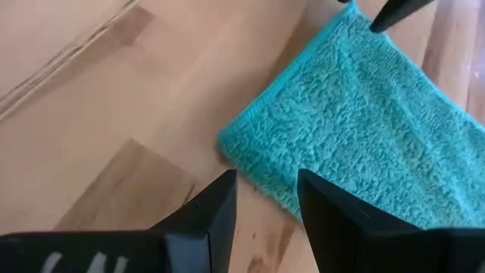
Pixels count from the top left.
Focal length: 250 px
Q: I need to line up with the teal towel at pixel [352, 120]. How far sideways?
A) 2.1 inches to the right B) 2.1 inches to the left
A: A
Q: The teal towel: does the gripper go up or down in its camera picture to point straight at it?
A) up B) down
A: A
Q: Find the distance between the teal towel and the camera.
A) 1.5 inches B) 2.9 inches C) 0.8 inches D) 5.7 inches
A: D
